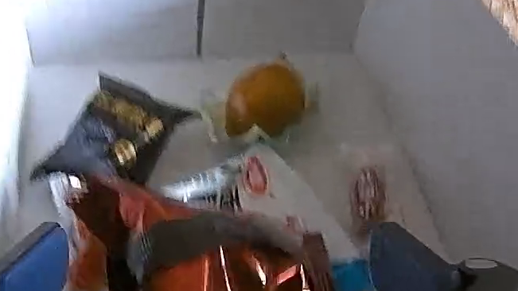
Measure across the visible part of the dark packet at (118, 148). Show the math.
Actual size: about 4.3 cm
Edges: (76, 118), (152, 173)
Apparent size = sqrt((152 - 76)^2 + (173 - 118)^2) = 94 px
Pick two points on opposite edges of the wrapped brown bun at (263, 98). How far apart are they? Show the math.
Actual size: about 4.2 cm
Edges: (226, 98), (307, 98)
Apparent size = 307 - 226 = 81 px
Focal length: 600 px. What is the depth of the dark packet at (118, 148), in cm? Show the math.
Distance = focal length * actual size / apparent size = 600 * 4.3 / 94 = 27.4 cm
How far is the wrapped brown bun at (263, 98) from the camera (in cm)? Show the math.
Distance = focal length * actual size / apparent size = 600 * 4.2 / 81 = 31.1 cm
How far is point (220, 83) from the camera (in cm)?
33.3
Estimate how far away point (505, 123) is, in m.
0.219
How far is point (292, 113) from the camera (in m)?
0.295
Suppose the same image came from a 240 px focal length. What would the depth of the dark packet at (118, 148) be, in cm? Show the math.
Distance = focal length * actual size / apparent size = 240 * 4.3 / 94 = 11.0 cm
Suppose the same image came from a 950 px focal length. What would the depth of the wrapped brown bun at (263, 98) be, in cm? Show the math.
Distance = focal length * actual size / apparent size = 950 * 4.2 / 81 = 49.3 cm
